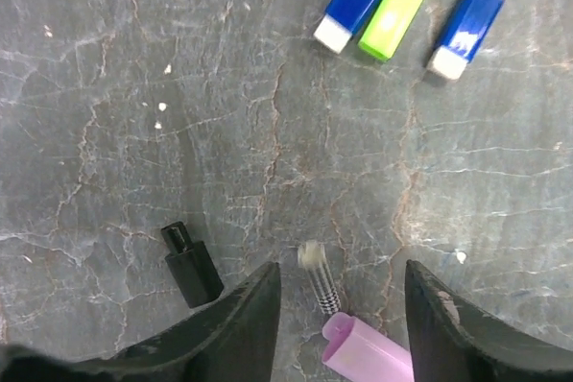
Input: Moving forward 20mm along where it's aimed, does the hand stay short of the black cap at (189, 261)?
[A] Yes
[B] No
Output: B
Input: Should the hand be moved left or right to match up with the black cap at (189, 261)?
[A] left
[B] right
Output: A
